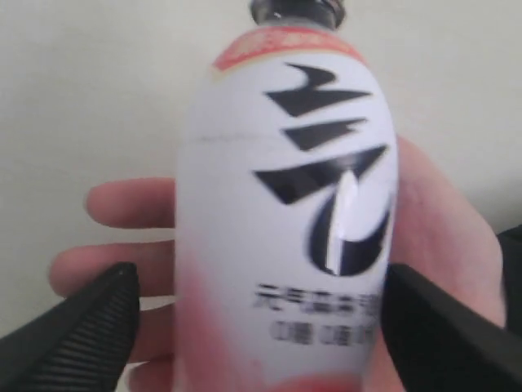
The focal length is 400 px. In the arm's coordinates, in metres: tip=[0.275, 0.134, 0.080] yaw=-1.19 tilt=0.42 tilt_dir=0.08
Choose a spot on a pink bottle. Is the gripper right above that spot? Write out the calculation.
Pink bottle: pixel (286, 205)
Spot straight below the gripper: (265, 293)
Error right in the image ≈ -0.001 m
Error up in the image ≈ 0.026 m
Image right, in the arm's axes = (cos(yaw), sin(yaw)) = (cos(-1.19), sin(-1.19)) = (0.372, -0.928)
Image up, in the arm's axes = (-sin(yaw), cos(yaw)) = (0.928, 0.372)
Move = error right × image right + error up × image up = -0.001 × (0.372, -0.928) + 0.026 × (0.928, 0.372) = (0.024, 0.011) m
Goal = tip + move = (0.275, 0.134) + (0.024, 0.011) = (0.299, 0.145) m
Distance to move = √(0.024² + 0.011²) = 0.026 m
Lined up (within 0.02 m)? 0.026 ≥ 0.02, so no
